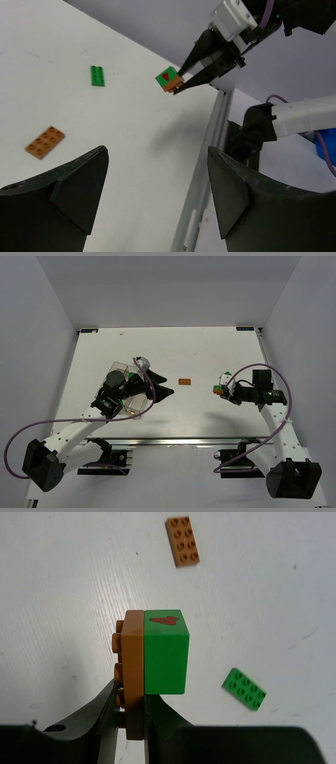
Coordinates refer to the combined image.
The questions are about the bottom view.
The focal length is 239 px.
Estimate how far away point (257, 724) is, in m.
0.348
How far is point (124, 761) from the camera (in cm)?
29.1
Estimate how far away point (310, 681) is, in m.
0.378
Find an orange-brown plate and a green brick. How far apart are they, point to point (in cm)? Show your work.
Orange-brown plate: at (134, 673), depth ≈ 10.9 cm
Green brick: at (166, 652), depth ≈ 10.3 cm
Difference in the image plane ≈ 1.7 cm
Depth difference = 10.9 - 10.3 = 0.6 cm
Straight-line distance = √(difference in the image plane² + depth difference²) = √(1.7² + 0.6²) = 1.8 cm
